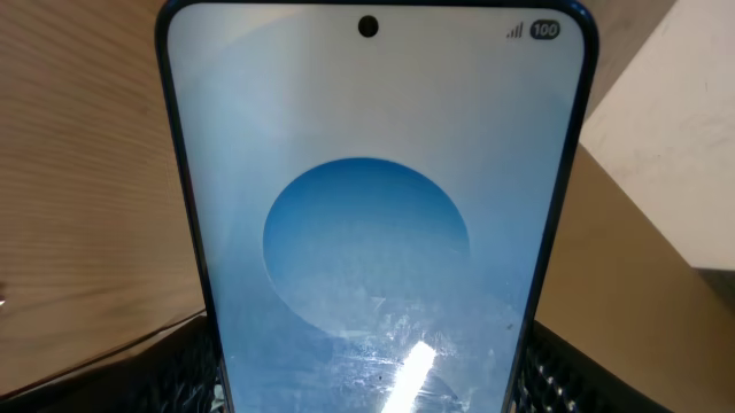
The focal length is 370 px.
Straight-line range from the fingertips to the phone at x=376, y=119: 0.057 meters.
